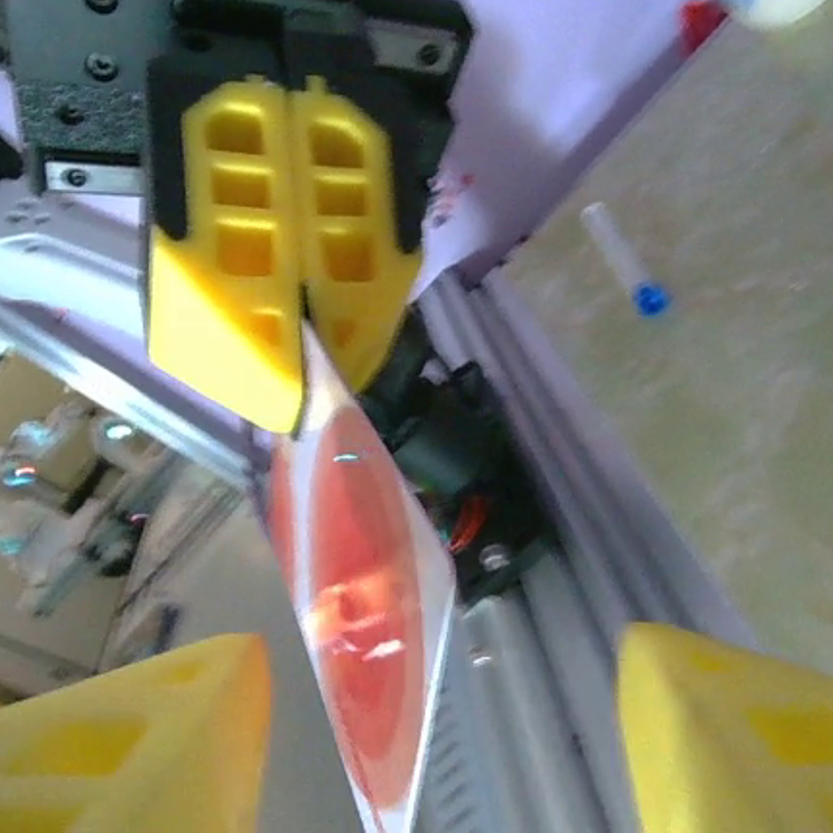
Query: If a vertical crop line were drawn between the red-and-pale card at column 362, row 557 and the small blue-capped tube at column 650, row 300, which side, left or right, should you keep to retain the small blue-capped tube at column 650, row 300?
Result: right
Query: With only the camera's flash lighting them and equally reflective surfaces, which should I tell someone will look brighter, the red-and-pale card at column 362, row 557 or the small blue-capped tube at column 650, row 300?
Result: the red-and-pale card
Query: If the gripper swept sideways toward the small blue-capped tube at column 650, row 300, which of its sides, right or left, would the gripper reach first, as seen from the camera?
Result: left
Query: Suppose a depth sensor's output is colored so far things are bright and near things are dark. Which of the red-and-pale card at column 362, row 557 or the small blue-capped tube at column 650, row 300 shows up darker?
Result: the red-and-pale card
